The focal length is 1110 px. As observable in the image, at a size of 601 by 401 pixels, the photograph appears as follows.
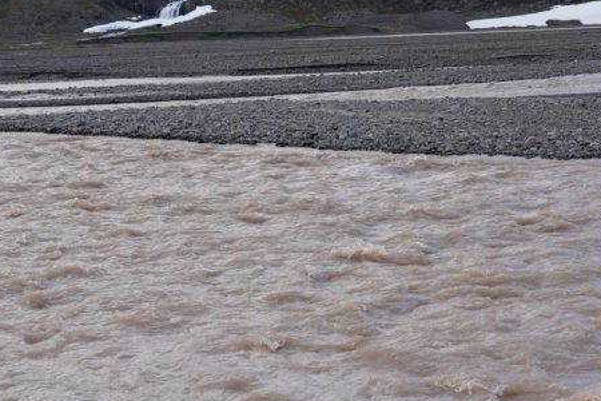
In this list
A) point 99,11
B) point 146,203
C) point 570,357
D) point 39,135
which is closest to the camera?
point 570,357

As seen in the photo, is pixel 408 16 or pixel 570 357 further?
pixel 408 16

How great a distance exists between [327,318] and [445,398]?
199cm

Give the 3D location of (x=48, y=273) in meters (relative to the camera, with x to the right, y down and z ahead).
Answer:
(-2.41, 0.70, 10.69)

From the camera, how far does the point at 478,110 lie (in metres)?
21.9

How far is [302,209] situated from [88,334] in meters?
4.94

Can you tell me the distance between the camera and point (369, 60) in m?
38.4

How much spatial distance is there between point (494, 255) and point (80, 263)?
4.06m

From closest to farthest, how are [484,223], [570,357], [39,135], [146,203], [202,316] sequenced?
[570,357] < [202,316] < [484,223] < [146,203] < [39,135]

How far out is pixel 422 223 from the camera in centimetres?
1216

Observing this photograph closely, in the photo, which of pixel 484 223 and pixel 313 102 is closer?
pixel 484 223

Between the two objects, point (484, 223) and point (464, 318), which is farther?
point (484, 223)

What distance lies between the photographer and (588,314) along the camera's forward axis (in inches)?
338

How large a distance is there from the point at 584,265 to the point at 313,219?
3626mm

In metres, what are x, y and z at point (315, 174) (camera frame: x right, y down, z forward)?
(0.22, -0.37, 15.68)

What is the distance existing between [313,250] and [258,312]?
2177mm

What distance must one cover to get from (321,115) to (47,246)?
10956 millimetres

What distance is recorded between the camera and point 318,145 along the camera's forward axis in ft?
59.9

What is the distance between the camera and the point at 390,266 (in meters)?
10.4

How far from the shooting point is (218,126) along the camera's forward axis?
2113 centimetres

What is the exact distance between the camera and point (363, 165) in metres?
16.2

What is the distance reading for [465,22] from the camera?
199ft

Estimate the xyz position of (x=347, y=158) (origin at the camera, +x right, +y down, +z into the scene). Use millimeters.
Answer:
(728, -643, 16960)
